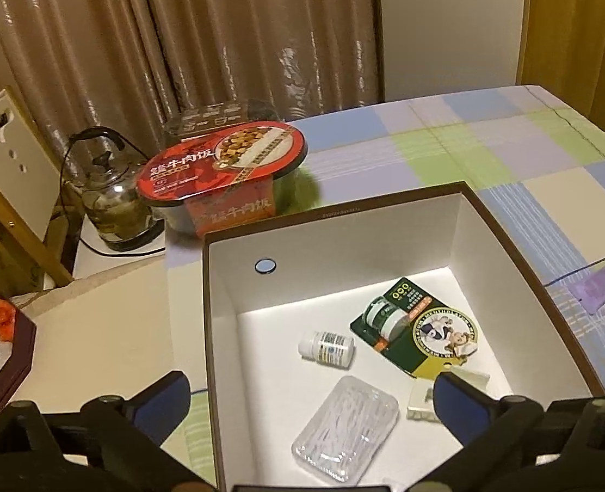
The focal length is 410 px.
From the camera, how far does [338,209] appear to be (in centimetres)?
35.1

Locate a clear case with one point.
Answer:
(346,429)

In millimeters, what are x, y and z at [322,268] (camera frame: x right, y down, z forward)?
(19, 22, 393)

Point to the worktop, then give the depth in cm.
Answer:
[510,147], 58.4 cm

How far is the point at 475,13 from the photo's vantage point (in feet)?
2.73

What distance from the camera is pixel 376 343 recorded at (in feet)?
1.23

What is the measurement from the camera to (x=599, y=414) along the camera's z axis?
0.233 feet

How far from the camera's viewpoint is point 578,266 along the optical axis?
0.40 m

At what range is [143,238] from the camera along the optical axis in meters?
1.01

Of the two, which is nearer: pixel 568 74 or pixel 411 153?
pixel 411 153

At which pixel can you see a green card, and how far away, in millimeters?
(421, 336), 371 millimeters

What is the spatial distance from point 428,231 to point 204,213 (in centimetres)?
24.4

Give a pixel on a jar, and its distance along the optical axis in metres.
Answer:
(386,315), 0.361 metres

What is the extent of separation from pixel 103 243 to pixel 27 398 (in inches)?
19.67

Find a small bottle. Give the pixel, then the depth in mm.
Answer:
(326, 348), 351 mm

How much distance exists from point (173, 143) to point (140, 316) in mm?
388

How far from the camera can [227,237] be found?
34.6 centimetres

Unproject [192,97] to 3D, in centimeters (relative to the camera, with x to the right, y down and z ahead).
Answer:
(-41.5, -56.6, 143.4)

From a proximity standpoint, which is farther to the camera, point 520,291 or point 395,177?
point 395,177

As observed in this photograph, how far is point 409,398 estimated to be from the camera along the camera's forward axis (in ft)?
1.00

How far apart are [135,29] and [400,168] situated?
1155 mm

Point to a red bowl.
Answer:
(223, 172)

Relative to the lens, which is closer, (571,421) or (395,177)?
(571,421)
